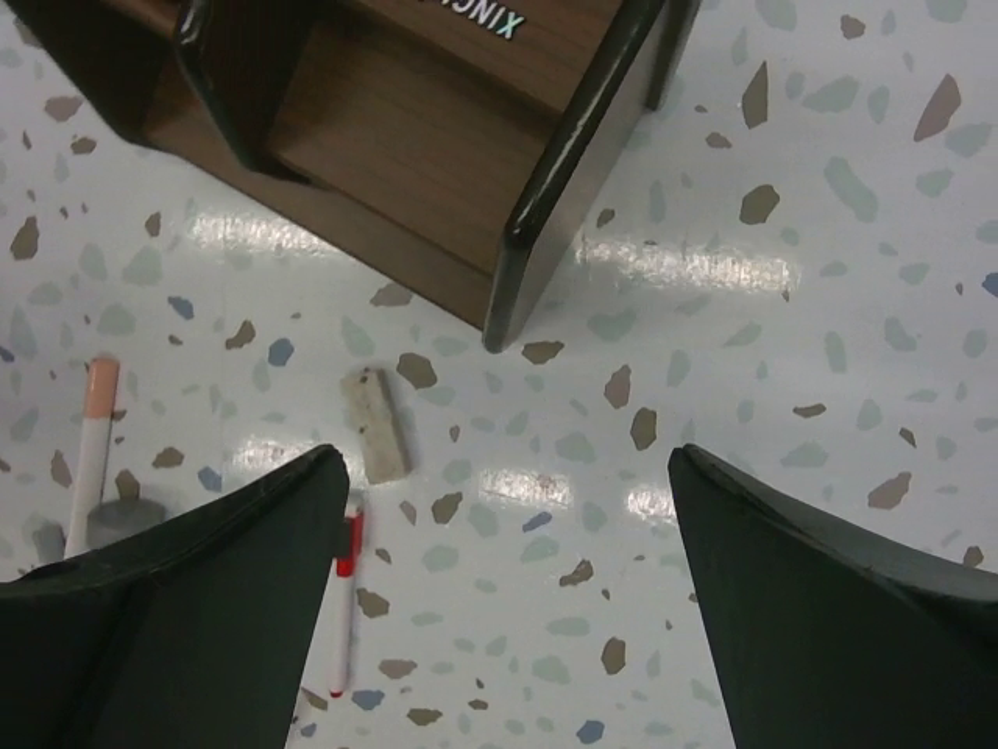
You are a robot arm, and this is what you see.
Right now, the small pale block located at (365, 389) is sixteen centimetres from the gripper tips.
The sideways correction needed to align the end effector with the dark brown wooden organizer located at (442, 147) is two centimetres to the left.
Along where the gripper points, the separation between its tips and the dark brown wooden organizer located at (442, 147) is ten centimetres.
